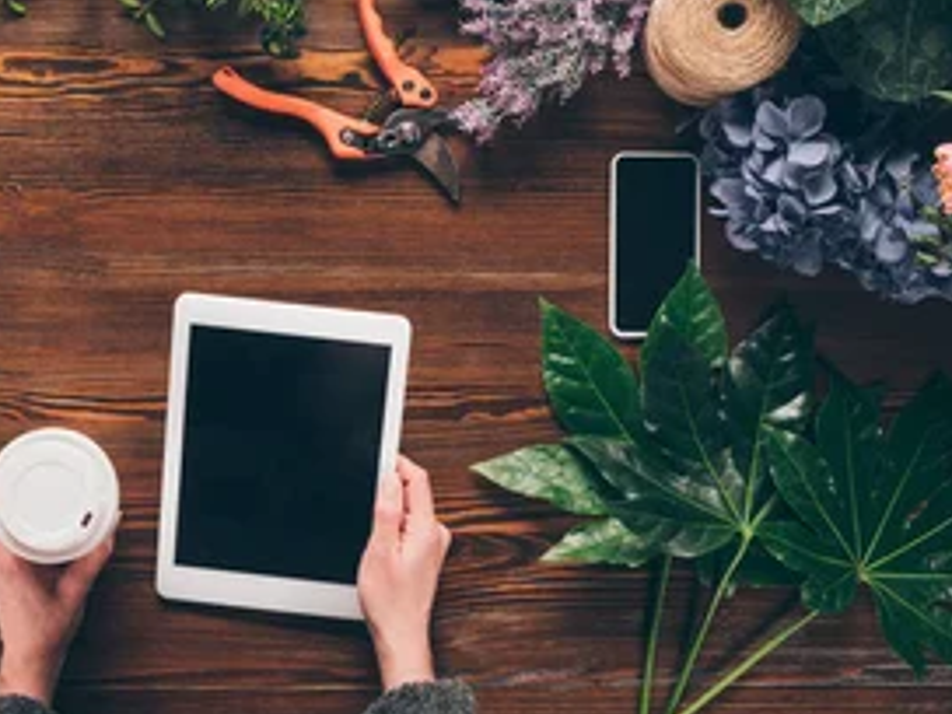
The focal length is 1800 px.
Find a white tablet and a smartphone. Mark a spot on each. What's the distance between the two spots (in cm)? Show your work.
White tablet: at (278, 453), depth ≈ 132.5 cm
Smartphone: at (652, 232), depth ≈ 134.7 cm
Difference in the image plane ≈ 32.5 cm
Depth difference = 134.7 - 132.5 = 2.2 cm
Distance = sqrt(difference in the image plane^2 + depth difference^2) = sqrt(32.5^2 + 2.2^2) = 32.6 cm
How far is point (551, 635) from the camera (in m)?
1.35
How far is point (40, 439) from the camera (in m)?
1.29
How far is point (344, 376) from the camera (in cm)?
133.0
